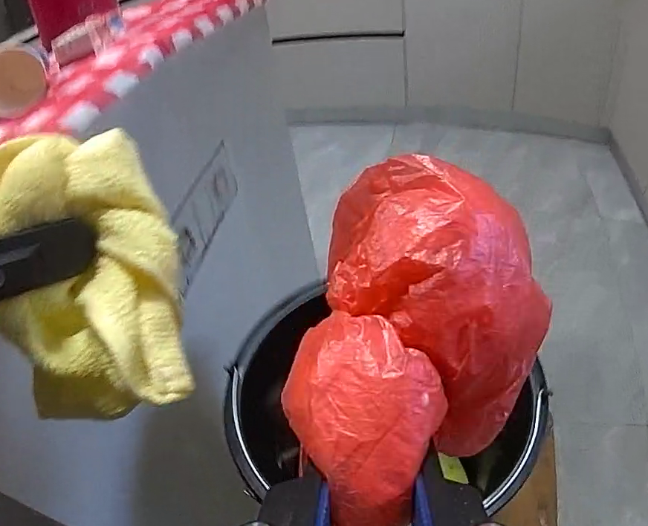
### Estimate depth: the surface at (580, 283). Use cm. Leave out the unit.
117.8

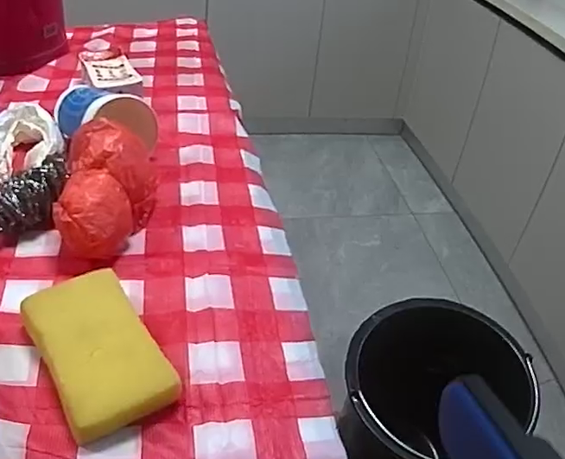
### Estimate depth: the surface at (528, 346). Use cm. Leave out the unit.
148.4

